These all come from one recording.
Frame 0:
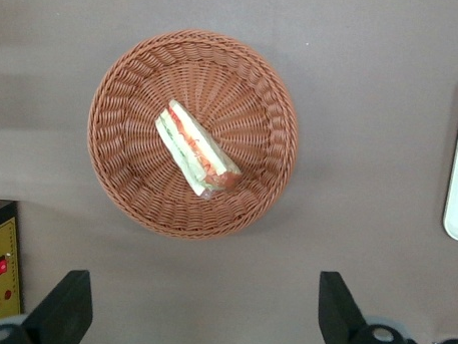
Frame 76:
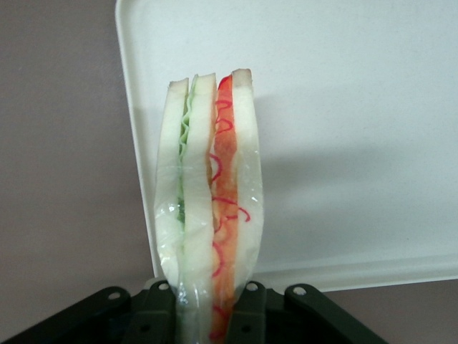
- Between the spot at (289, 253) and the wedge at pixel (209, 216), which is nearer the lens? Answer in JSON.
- {"result": "wedge at pixel (209, 216)"}
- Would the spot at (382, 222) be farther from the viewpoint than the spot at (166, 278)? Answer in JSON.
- {"result": true}
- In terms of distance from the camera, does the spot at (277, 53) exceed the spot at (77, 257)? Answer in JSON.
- {"result": false}
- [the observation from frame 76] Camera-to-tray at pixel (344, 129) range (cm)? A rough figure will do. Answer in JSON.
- {"result_cm": 23}
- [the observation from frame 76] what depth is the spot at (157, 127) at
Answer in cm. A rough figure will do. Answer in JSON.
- {"result_cm": 22}
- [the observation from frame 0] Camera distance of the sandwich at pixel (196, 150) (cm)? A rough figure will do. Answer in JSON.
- {"result_cm": 50}
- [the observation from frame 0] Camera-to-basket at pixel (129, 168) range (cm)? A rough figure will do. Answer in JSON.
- {"result_cm": 59}
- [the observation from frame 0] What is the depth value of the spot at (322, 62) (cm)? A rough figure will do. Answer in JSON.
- {"result_cm": 56}
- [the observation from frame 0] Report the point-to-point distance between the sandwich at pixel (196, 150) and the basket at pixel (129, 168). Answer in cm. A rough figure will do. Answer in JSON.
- {"result_cm": 15}
